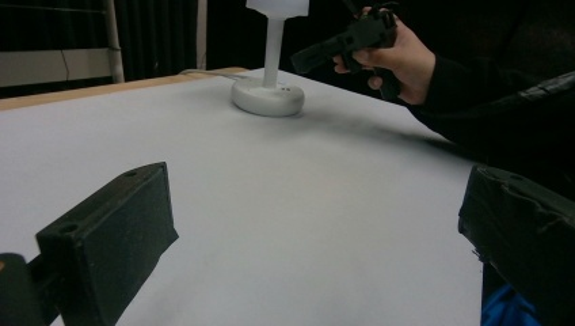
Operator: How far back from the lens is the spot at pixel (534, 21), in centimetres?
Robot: About 77.6 centimetres from the camera.
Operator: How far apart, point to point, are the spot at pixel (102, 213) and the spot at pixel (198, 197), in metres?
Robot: ~0.194 metres
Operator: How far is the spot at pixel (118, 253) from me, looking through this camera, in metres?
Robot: 0.068 metres.
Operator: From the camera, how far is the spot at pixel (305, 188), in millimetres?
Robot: Roughly 291 millimetres.
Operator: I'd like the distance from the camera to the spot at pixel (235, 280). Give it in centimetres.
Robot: Its depth is about 18.6 centimetres.
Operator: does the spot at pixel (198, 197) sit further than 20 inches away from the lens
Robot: no
